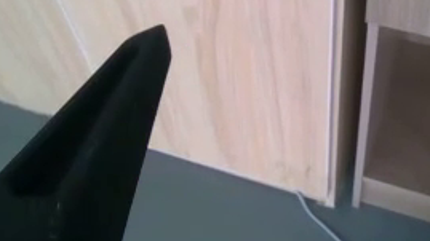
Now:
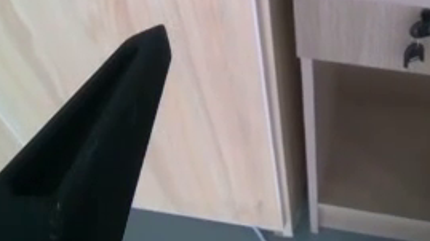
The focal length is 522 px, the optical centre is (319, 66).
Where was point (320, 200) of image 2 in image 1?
[365, 173]
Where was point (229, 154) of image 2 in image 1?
[287, 113]
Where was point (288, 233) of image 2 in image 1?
[330, 204]
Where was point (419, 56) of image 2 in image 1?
out of view
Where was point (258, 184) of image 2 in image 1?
[309, 147]
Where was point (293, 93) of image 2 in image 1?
[354, 61]
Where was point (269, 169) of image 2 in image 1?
[322, 133]
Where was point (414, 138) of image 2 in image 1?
out of view
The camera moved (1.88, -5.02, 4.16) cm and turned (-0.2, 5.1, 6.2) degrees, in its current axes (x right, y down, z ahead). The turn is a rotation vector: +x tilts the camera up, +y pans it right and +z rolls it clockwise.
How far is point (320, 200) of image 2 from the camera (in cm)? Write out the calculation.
In image 1: (365, 173)
Lens distortion: small
With the camera's turn undone = (365, 173) rotated by (0.2, -5.1, -6.2) degrees = (330, 168)
Shift in y = 168 - 200 = -32 px
Pixels from centre = 168 - 66 = 102 px
Depth = (focal length × move down - pixels from centre × move ahead) / shift = (522 × (-5.02) - 102 × 4.16) / (-32) = (-2620.44 - 424.32) / (-32) = -3044.76 / (-32) = 95.1 cm
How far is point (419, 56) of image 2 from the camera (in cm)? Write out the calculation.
In image 1: out of view, so can't triangulate
Depth ≈ 55.3 cm
